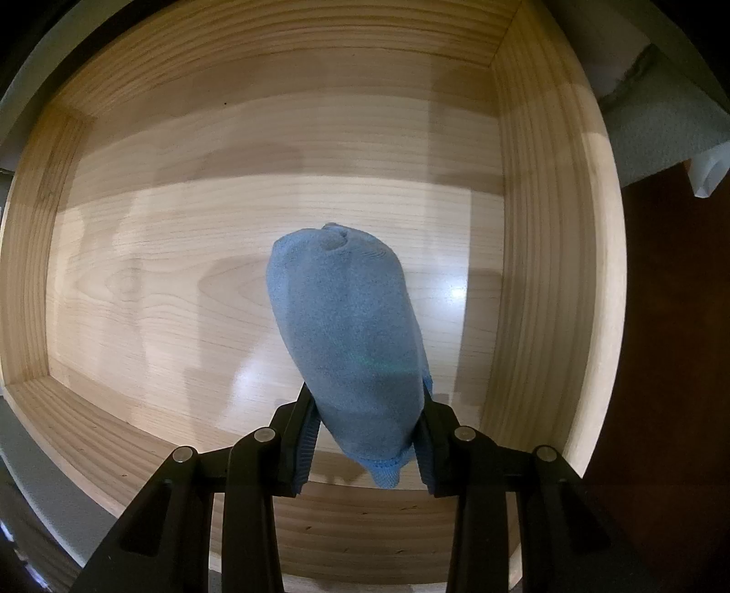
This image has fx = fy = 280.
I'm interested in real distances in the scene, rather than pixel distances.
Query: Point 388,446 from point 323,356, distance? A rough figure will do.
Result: I get 41 mm.
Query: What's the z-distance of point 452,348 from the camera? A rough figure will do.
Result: Looks like 172 mm.
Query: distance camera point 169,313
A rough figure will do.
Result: Looks like 179 mm.
